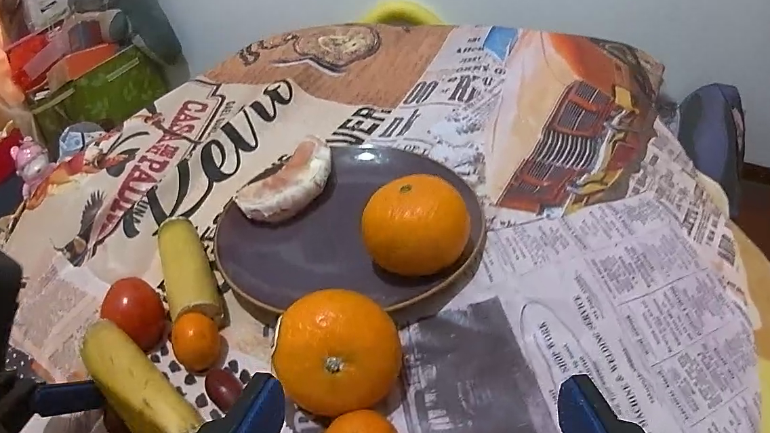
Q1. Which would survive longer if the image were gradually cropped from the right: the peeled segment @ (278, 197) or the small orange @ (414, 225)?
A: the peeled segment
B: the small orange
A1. A

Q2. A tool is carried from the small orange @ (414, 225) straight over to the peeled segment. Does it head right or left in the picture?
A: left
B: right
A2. A

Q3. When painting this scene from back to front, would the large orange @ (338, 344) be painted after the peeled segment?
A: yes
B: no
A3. A

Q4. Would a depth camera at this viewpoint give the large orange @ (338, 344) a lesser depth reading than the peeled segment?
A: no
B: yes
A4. B

